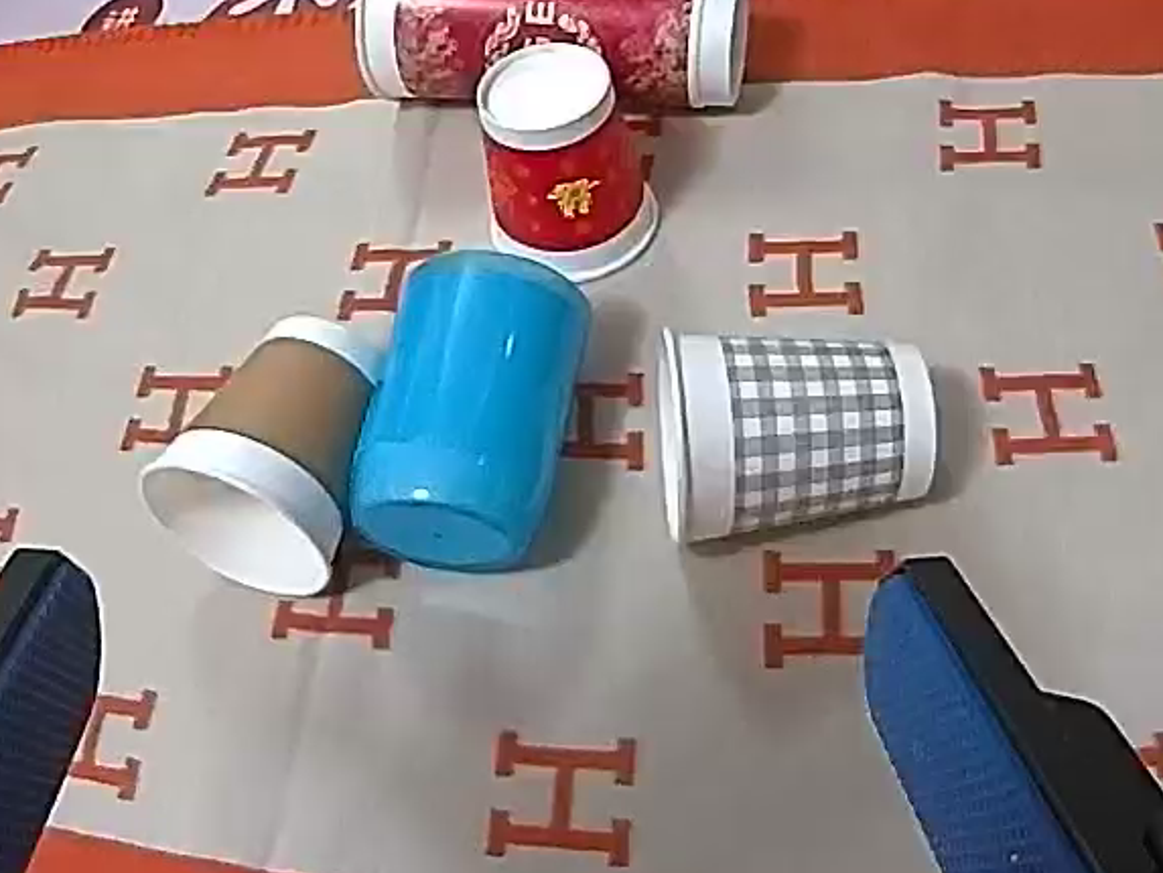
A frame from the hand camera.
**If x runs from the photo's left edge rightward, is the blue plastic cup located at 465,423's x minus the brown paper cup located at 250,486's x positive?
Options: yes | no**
yes

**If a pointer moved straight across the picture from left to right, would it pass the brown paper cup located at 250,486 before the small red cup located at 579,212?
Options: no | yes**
yes

